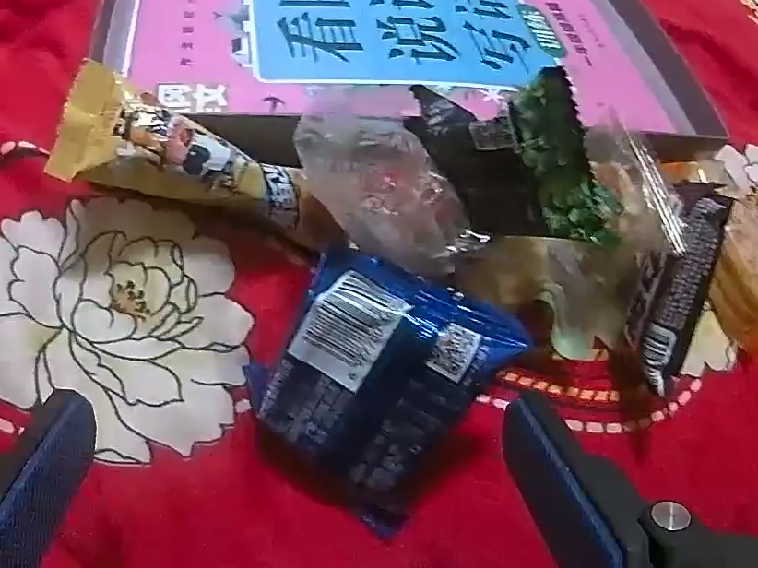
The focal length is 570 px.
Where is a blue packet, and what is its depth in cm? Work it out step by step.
Position in the image: (384, 361)
Opposite edges: (303, 455), (438, 285)
Size in the image = √((438 − 303)² + (455 − 285)²) = 217 px
Actual size ≈ 6.1 cm
Distance = focal length × actual size ÷ size in the image = 570 × 6.1 ÷ 217 = 16.0 cm
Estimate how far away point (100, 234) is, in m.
0.19
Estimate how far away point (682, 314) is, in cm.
15.7
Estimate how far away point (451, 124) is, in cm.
16.9
